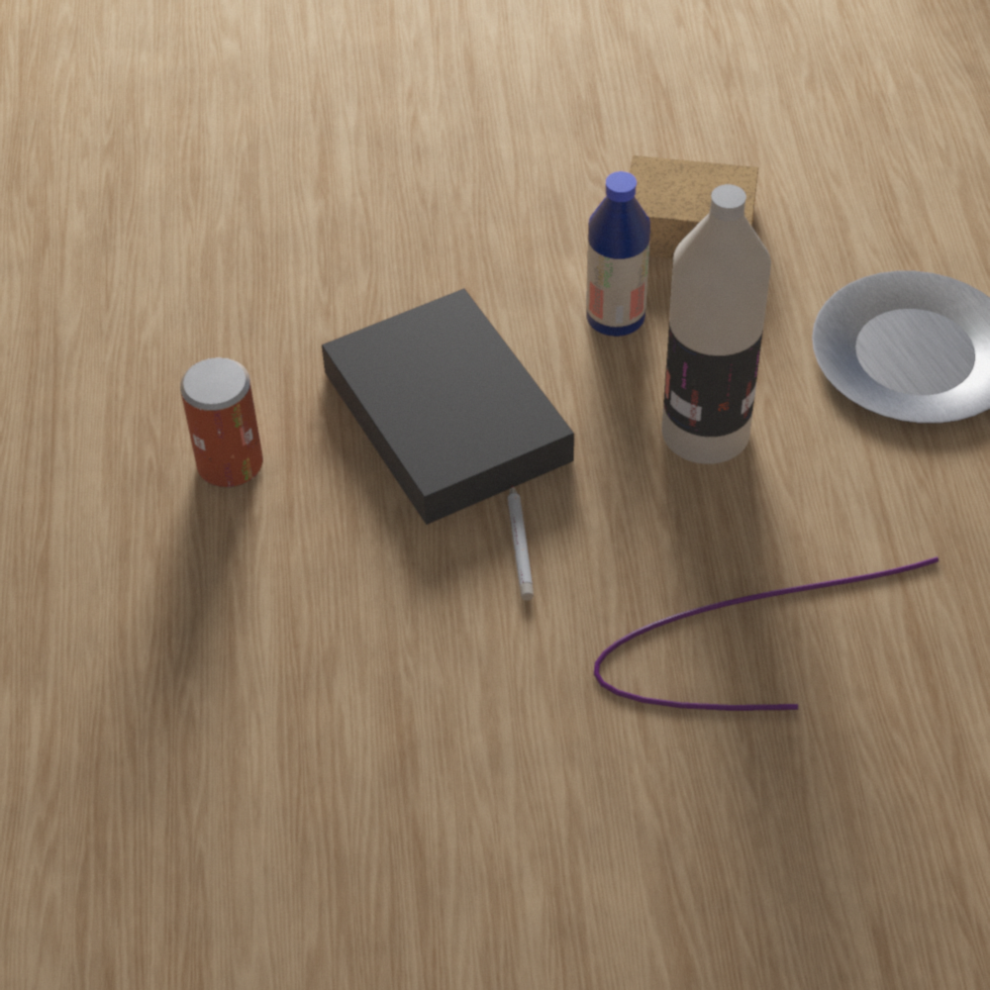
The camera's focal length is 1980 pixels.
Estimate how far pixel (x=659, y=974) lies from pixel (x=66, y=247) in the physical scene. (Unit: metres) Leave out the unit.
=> 1.05
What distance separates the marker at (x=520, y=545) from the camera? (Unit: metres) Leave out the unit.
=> 1.87
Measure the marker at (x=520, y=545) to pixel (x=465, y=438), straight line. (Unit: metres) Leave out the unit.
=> 0.12
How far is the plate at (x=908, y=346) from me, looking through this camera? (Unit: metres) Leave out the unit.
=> 2.03
